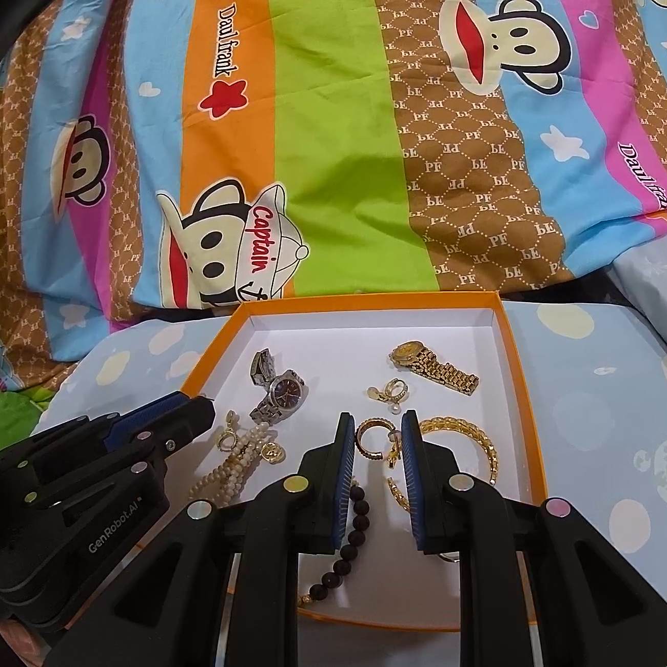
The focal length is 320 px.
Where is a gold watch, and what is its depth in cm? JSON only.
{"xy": [412, 355], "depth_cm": 20.8}
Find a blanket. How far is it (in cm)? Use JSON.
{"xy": [170, 154], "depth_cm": 29.0}
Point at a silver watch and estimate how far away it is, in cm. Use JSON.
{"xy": [287, 390], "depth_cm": 19.2}
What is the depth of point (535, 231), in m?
0.253
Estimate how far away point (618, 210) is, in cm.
24.9
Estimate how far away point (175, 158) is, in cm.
29.4
